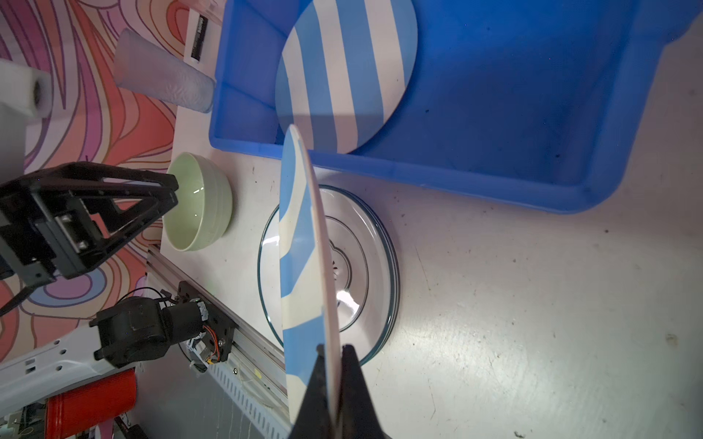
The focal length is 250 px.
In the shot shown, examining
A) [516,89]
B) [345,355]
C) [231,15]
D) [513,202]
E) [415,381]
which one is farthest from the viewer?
[231,15]

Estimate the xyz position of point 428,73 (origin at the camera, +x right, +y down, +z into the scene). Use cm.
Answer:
(9.0, -13.5, 24.4)

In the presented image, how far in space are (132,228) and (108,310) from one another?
270mm

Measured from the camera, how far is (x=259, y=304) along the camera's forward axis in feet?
1.287

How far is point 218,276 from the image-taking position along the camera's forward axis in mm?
462

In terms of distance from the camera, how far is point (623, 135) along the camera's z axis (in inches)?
4.30

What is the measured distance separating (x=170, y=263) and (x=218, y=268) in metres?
0.206

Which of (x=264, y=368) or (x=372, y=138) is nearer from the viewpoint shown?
(x=372, y=138)

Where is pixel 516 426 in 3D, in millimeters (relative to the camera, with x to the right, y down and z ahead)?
(148, 160, 202)

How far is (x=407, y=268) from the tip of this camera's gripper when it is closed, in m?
0.180

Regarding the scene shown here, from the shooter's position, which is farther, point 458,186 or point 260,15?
point 260,15

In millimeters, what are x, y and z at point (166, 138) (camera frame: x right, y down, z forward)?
(-446, -196, 640)

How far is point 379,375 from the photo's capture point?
10.69 inches

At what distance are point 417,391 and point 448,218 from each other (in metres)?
0.166

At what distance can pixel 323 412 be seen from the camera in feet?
0.206

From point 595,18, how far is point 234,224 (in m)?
0.477

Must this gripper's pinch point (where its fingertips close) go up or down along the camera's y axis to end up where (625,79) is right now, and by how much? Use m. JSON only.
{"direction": "up", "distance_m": 0.109}

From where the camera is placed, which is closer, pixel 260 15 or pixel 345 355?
pixel 345 355

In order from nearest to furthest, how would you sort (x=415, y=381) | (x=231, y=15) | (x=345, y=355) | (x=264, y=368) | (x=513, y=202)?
(x=345, y=355)
(x=513, y=202)
(x=415, y=381)
(x=231, y=15)
(x=264, y=368)

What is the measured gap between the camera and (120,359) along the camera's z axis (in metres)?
0.354

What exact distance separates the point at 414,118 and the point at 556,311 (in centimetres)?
19.7

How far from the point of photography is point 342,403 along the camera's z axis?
0.224 ft

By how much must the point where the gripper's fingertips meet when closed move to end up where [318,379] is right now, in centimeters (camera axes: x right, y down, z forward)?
(-0.5, -0.5, -2.0)

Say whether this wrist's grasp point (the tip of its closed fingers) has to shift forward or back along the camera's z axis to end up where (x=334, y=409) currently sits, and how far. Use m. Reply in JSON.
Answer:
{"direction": "back", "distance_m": 0.027}

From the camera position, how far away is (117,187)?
7.43 inches

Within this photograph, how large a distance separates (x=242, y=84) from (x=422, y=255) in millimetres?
284

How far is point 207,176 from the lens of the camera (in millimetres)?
377
